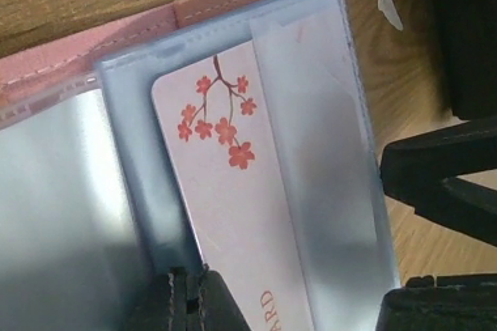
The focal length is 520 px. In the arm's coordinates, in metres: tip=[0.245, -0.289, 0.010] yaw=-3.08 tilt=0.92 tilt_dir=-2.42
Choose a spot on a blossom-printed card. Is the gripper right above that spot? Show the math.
Blossom-printed card: at (209, 104)
Where the gripper would land: (180, 303)
Offset right in the picture ~ 0.001 m
Offset up in the picture ~ 0.038 m
Picture right, in the arm's axes = (cos(yaw), sin(yaw)) = (cos(-3.08), sin(-3.08)) = (-0.998, -0.062)
Picture up, in the arm's axes = (-sin(yaw), cos(yaw)) = (0.062, -0.998)
Move = offset right * picture right + offset up * picture up = 0.001 * (-0.998, -0.062) + 0.038 * (0.062, -0.998) = (0.001, -0.038) m
Target = tip + move = (0.245, -0.289) + (0.001, -0.038) = (0.246, -0.327) m
Distance to move = sqrt(0.001**2 + (-0.038)**2) = 0.038 m
Lined up (within 0.02 m)? 0.038 >= 0.02, so no
